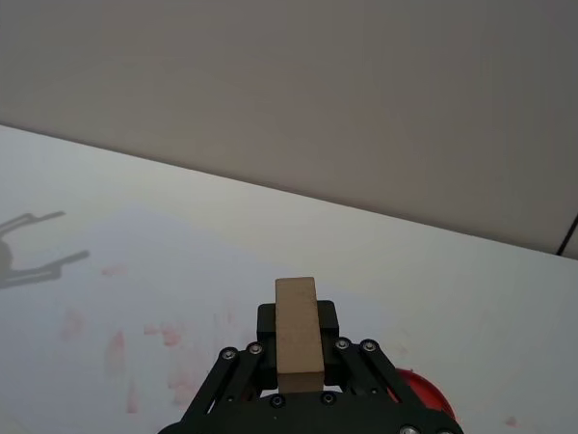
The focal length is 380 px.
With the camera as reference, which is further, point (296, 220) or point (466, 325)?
point (296, 220)

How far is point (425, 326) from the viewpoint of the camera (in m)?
0.295

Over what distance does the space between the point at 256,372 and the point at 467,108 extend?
13.48 inches

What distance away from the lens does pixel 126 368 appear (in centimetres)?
25.6

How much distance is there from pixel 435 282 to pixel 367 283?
0.202 feet

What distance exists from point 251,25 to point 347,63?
0.110 m

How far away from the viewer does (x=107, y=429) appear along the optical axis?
22.5 centimetres

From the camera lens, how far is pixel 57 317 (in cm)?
28.8

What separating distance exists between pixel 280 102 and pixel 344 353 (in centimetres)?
33.9

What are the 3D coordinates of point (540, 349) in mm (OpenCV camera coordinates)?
(192, 101, 286)

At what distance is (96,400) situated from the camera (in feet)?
0.782

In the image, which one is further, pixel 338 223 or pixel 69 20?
pixel 69 20

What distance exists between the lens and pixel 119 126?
0.528 metres

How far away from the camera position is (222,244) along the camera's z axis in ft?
1.187

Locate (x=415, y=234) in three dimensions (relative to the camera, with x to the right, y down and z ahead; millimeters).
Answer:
(129, 18, 384)

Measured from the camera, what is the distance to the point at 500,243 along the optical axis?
38.4 cm

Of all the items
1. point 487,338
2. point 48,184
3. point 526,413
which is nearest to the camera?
point 526,413

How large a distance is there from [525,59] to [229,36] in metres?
0.294

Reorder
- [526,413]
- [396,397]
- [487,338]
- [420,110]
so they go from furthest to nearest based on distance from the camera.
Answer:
[420,110]
[487,338]
[526,413]
[396,397]

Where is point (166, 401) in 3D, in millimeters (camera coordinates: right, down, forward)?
(-78, 117, 239)

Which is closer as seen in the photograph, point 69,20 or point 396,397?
point 396,397

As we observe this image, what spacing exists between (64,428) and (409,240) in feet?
1.031

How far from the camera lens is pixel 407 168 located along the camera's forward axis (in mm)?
416
